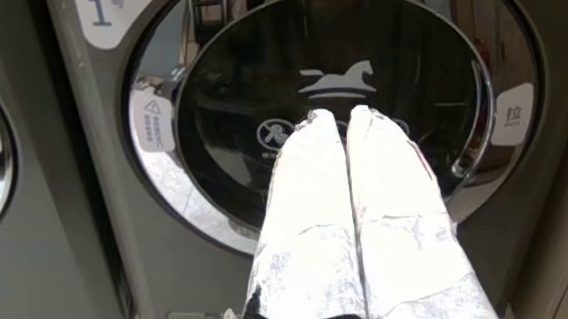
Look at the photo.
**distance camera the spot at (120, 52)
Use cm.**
83.0 cm

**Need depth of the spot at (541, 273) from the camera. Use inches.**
47.7 in

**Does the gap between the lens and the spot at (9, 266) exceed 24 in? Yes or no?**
yes

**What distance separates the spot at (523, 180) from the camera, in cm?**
101.4 cm

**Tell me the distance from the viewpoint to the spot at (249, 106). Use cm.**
90.1 cm

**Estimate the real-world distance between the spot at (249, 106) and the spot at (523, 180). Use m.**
0.421 m

